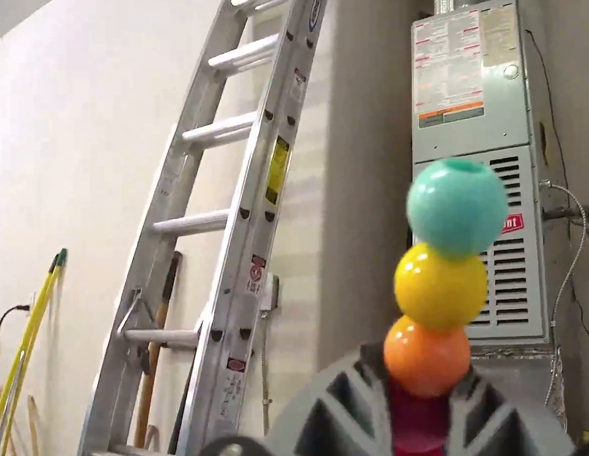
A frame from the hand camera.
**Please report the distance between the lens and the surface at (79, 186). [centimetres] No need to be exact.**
It's about 232 cm away.

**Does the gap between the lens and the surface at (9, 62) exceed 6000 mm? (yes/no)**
No

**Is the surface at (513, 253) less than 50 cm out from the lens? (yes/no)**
No

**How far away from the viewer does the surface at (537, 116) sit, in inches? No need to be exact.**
49 in.

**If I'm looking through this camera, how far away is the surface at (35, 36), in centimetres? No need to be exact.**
Roughly 320 cm from the viewpoint.

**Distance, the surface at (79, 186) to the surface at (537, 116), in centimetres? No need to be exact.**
Estimated: 196 cm.

